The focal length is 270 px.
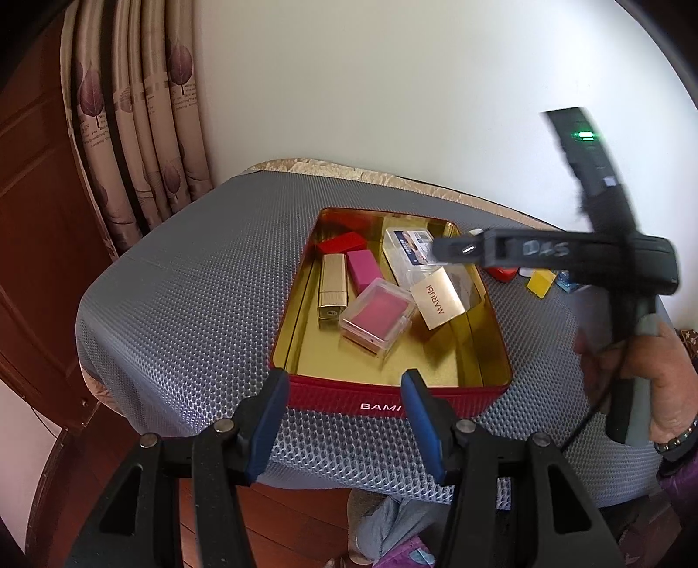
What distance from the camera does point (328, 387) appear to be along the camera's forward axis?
191 millimetres

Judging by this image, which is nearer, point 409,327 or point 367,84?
point 409,327

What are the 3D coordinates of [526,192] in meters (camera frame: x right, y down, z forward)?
(0.447, -0.256, 0.521)

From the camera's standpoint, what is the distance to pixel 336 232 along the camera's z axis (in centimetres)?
39.4

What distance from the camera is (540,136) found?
414 millimetres

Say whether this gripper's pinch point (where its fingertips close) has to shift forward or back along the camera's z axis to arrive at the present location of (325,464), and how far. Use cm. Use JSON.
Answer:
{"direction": "forward", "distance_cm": 7.1}

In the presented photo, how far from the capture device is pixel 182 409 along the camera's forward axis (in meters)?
0.230

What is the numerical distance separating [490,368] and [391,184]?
510 millimetres

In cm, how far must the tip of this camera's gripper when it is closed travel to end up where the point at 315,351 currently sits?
15.1

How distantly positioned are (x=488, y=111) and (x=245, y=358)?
0.668 metres

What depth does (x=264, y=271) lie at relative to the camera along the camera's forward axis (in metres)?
0.359

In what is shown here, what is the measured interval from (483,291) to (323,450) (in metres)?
0.230

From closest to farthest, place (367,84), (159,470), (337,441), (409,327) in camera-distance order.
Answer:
1. (159,470)
2. (337,441)
3. (409,327)
4. (367,84)

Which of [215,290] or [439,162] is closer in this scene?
[215,290]

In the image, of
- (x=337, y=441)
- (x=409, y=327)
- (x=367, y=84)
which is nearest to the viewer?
(x=337, y=441)

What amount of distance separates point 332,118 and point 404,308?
572 millimetres

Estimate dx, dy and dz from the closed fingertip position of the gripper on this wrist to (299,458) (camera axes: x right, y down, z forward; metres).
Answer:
(-0.042, 0.109, 0.075)

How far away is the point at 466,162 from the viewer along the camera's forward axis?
1.793ft

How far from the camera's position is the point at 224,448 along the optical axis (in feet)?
0.212

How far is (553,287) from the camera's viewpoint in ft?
1.207

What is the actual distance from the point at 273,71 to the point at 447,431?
83.9cm

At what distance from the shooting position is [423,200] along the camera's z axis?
554 mm

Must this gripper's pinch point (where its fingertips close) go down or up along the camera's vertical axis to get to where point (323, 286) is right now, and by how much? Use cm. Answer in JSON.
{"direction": "up", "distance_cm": 4.5}

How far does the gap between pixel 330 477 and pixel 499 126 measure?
706mm

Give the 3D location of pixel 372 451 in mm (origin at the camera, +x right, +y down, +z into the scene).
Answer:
(23, 136, 207)

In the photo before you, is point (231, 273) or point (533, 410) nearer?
point (533, 410)

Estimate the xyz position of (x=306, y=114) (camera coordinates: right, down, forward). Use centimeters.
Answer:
(-10.9, -49.1, 60.5)
